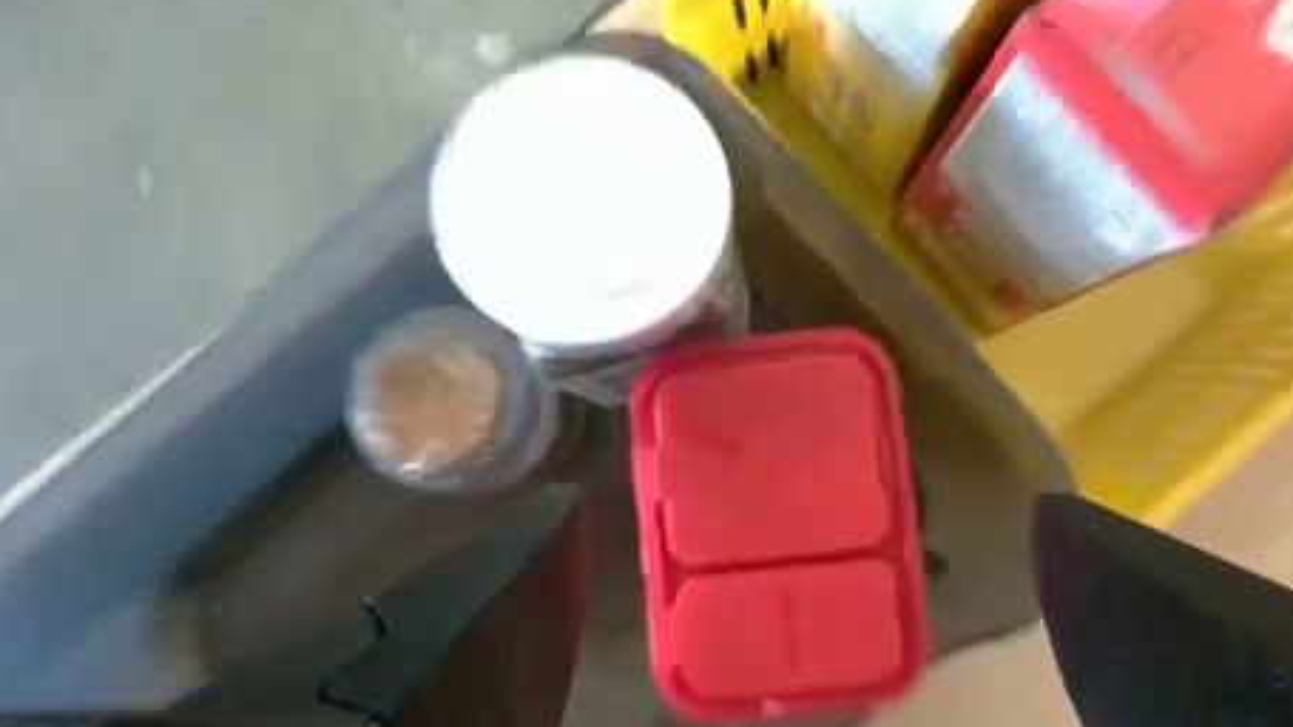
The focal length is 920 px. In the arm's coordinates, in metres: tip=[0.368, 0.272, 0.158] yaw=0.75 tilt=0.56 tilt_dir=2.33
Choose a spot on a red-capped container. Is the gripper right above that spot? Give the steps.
Red-capped container: pixel (777, 515)
Spot straight below the gripper: (792, 537)
Offset right in the picture ≈ -0.003 m
Offset up in the picture ≈ 0.004 m
Picture right, in the arm's axes = (cos(yaw), sin(yaw)) = (cos(0.75), sin(0.75)) = (0.732, 0.682)
Picture up, in the arm's axes = (-sin(yaw), cos(yaw)) = (-0.682, 0.732)
Move = offset right × picture right + offset up × picture up = -0.003 × (0.732, 0.682) + 0.004 × (-0.682, 0.732) = (-0.005, 0.001) m
Target = tip + move = (0.368, 0.272) + (-0.005, 0.001) = (0.363, 0.273) m
Length of the move = √((-0.005)² + 0.001²) = 0.005 m
Lined up (within 0.02 m)? 0.005 < 0.02, so yes
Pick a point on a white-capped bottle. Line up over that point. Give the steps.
White-capped bottle: pixel (583, 197)
Spot straight below the gripper: (792, 537)
Offset right in the picture ≈ -0.033 m
Offset up in the picture ≈ 0.050 m
Picture right, in the arm's axes = (cos(yaw), sin(yaw)) = (cos(0.75), sin(0.75)) = (0.732, 0.682)
Picture up, in the arm's axes = (-sin(yaw), cos(yaw)) = (-0.682, 0.732)
Move = offset right × picture right + offset up × picture up = -0.033 × (0.732, 0.682) + 0.050 × (-0.682, 0.732) = (-0.058, 0.014) m
Target = tip + move = (0.368, 0.272) + (-0.058, 0.014) = (0.310, 0.286) m
Length of the move = √((-0.058)² + 0.014²) = 0.060 m
Lined up to begin with (within 0.02 m)? 0.060 ≥ 0.02, so no
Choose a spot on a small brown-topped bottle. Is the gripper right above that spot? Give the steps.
Small brown-topped bottle: pixel (441, 396)
Spot straight below the gripper: (792, 537)
Offset right in the picture ≈ -0.070 m
Offset up in the picture ≈ 0.029 m
Picture right, in the arm's axes = (cos(yaw), sin(yaw)) = (cos(0.75), sin(0.75)) = (0.732, 0.682)
Picture up, in the arm's axes = (-sin(yaw), cos(yaw)) = (-0.682, 0.732)
Move = offset right × picture right + offset up × picture up = -0.070 × (0.732, 0.682) + 0.029 × (-0.682, 0.732) = (-0.071, -0.027) m
Target = tip + move = (0.368, 0.272) + (-0.071, -0.027) = (0.297, 0.245) m
Length of the move = √((-0.071)² + (-0.027)²) = 0.076 m
Lined up (within 0.02 m)? 0.076 ≥ 0.02, so no
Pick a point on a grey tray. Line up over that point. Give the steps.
Grey tray: pixel (157, 560)
Spot straight below the gripper: (792, 537)
Offset right in the picture ≈ -0.158 m
Offset up in the picture ≈ -0.003 m
Picture right, in the arm's axes = (cos(yaw), sin(yaw)) = (cos(0.75), sin(0.75)) = (0.732, 0.682)
Picture up, in the arm's axes = (-sin(yaw), cos(yaw)) = (-0.682, 0.732)
Move = offset right × picture right + offset up × picture up = -0.158 × (0.732, 0.682) + (-0.003) × (-0.682, 0.732) = (-0.114, -0.110) m
Target = tip + move = (0.368, 0.272) + (-0.114, -0.110) = (0.254, 0.162) m
Length of the move = √((-0.114)² + (-0.110)²) = 0.158 m
Lined up to begin with (within 0.02 m)? 0.158 ≥ 0.02, so no
